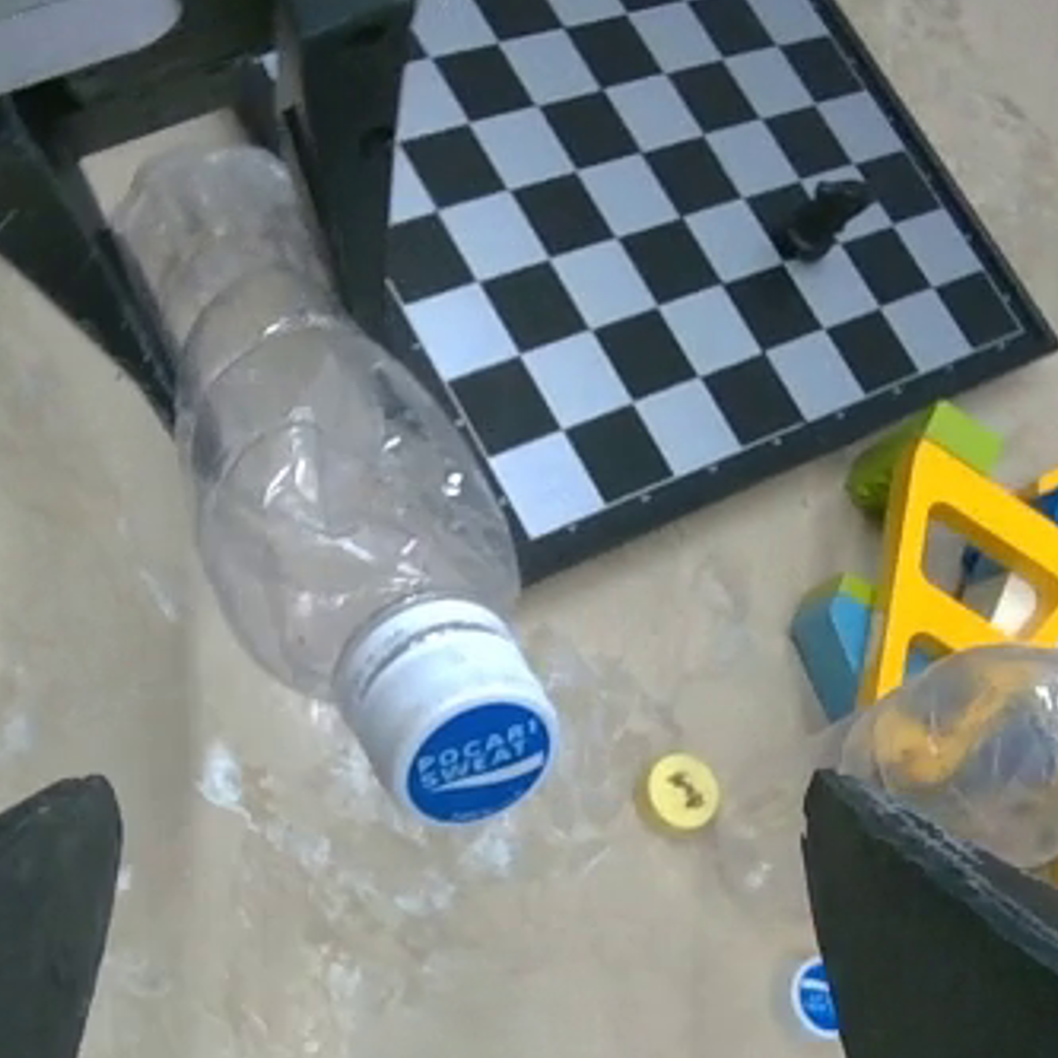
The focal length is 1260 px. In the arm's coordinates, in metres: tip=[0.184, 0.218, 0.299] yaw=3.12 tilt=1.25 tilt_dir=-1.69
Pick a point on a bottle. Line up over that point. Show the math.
Bottle: pixel (357, 548)
Spot straight below the gripper: (210, 1008)
Gap right in the image ≈ -0.003 m
Gap up in the image ≈ 0.057 m
Image right, in the arm's axes = (cos(yaw), sin(yaw)) = (cos(3.12), sin(3.12)) = (-1.000, 0.022)
Image up, in the arm's axes = (-sin(yaw), cos(yaw)) = (-0.022, -1.000)
Move = gap right * image right + gap up * image up = -0.003 * (-1.000, 0.022) + 0.057 * (-0.022, -1.000) = (0.002, -0.057) m
Target = tip + move = (0.184, 0.218) + (0.002, -0.057) = (0.186, 0.161) m
Length of the move = sqrt(0.002^2 + (-0.057)^2) = 0.057 m
Lined up to begin with (within 0.02 m)? 0.057 >= 0.02, so no
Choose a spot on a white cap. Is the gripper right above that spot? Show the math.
White cap: pixel (449, 713)
Spot straight below the gripper: (210, 1008)
Gap right in the image ≈ 0.009 m
Gap up in the image ≈ 0.022 m
Image right, in the arm's axes = (cos(yaw), sin(yaw)) = (cos(3.12), sin(3.12)) = (-1.000, 0.022)
Image up, in the arm's axes = (-sin(yaw), cos(yaw)) = (-0.022, -1.000)
Move = gap right * image right + gap up * image up = 0.009 * (-1.000, 0.022) + 0.022 * (-0.022, -1.000) = (-0.009, -0.022) m
Target = tip + move = (0.184, 0.218) + (-0.009, -0.022) = (0.175, 0.196) m
Length of the move = sqrt((-0.009)^2 + (-0.022)^2) = 0.024 m
Lined up (within 0.02 m)? 0.024 >= 0.02, so no
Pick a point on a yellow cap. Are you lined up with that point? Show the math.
Yellow cap: pixel (681, 792)
Spot straight below the gripper: (210, 1008)
Gap right in the image ≈ 0.167 m
Gap up in the image ≈ 0.083 m
Image right, in the arm's axes = (cos(yaw), sin(yaw)) = (cos(3.12), sin(3.12)) = (-1.000, 0.022)
Image up, in the arm's axes = (-sin(yaw), cos(yaw)) = (-0.022, -1.000)
Move = gap right * image right + gap up * image up = 0.167 * (-1.000, 0.022) + 0.083 * (-0.022, -1.000) = (-0.169, -0.079) m
Target = tip + move = (0.184, 0.218) + (-0.169, -0.079) = (0.015, 0.139) m
Length of the move = sqrt((-0.169)^2 + (-0.079)^2) = 0.187 m
Lined up (within 0.02 m)? 0.187 >= 0.02, so no
